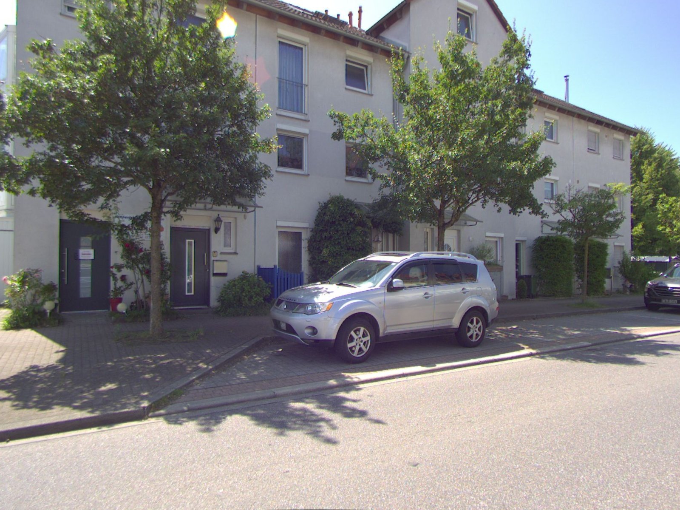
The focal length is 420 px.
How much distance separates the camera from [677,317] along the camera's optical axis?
40.6 feet

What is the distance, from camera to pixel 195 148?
6.89m

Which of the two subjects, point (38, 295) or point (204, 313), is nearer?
point (38, 295)

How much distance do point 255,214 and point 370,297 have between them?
6.29 meters

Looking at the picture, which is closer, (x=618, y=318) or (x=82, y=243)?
(x=82, y=243)

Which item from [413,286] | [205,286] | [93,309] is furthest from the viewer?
[205,286]

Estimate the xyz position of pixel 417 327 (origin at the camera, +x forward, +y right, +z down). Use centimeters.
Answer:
(715, 130, 119)

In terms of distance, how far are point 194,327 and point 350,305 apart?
3.34 meters

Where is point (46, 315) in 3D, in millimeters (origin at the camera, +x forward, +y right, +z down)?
(8054, -5858, 1172)

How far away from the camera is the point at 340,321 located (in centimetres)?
626

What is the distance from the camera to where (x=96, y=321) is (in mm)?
8312

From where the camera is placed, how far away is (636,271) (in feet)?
73.0

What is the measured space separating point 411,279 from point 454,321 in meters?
1.03

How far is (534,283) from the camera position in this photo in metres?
18.9

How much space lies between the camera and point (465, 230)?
1580 centimetres

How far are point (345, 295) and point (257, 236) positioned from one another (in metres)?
6.18

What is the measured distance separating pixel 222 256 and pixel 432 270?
599cm

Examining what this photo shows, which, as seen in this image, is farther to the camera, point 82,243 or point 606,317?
point 606,317

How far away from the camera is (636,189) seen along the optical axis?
38.6m

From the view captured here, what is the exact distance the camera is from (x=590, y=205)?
47.1 feet

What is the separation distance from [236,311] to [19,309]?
14.3 ft

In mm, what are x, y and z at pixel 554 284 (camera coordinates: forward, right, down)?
(17571, 8749, 1164)

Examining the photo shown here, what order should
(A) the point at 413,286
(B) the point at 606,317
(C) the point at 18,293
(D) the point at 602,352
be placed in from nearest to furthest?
(A) the point at 413,286 → (D) the point at 602,352 → (C) the point at 18,293 → (B) the point at 606,317
